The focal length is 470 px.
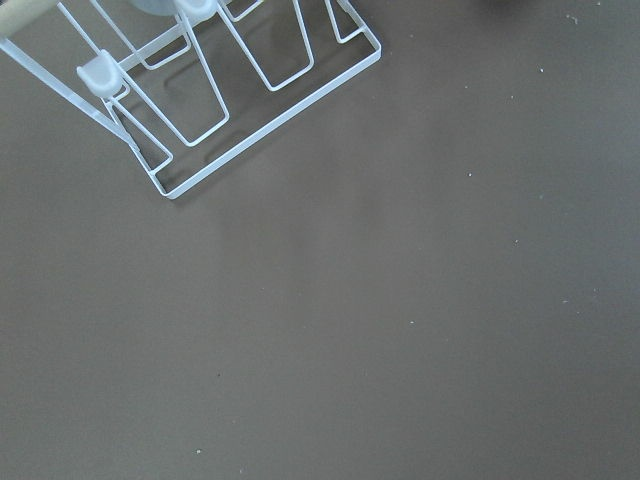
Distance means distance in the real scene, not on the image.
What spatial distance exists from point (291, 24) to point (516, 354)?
1.134ft

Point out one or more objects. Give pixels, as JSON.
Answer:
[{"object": "wire rack", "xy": [201, 111]}]

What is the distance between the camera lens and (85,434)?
1.288ft

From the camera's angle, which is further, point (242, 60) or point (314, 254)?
point (242, 60)

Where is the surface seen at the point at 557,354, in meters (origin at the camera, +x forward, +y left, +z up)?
(0.368, -0.187, -0.088)

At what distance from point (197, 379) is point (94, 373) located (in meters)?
0.09

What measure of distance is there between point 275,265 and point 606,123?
0.993 ft

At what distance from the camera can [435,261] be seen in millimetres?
386

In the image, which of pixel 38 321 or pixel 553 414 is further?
pixel 38 321

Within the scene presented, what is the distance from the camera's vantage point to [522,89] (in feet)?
1.31

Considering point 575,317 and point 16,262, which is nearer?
point 575,317

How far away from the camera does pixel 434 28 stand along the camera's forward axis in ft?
1.35

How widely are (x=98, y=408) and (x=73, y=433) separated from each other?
0.03m

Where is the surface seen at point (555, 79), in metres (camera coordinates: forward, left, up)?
(0.397, -0.201, 0.140)

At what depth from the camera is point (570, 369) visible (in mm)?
365

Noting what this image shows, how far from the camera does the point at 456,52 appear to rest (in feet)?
1.34

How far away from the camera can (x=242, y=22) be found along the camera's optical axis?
42.9cm

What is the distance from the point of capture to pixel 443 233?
388 mm
